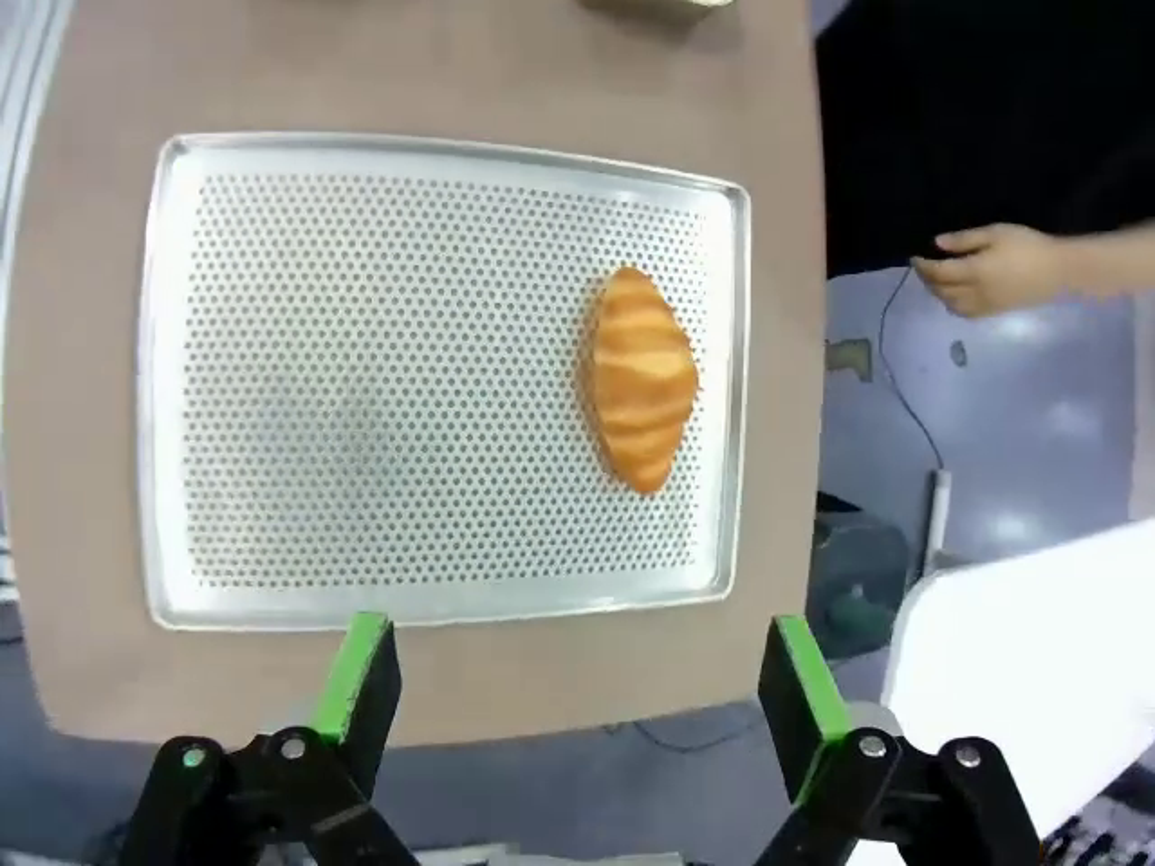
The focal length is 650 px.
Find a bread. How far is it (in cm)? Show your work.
Pixel: (643, 374)
Edge pixels: (644, 275), (644, 491)
Apparent size = 491 - 275 = 216 px
Actual size ≈ 13.9 cm
Distance from the camera = focal length · actual size / apparent size = 650 · 13.9 / 216 = 41.8 cm
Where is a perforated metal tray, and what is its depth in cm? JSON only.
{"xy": [367, 437], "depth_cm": 38.7}
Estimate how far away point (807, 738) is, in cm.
10.2
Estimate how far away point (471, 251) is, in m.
0.398
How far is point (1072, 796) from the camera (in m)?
0.835
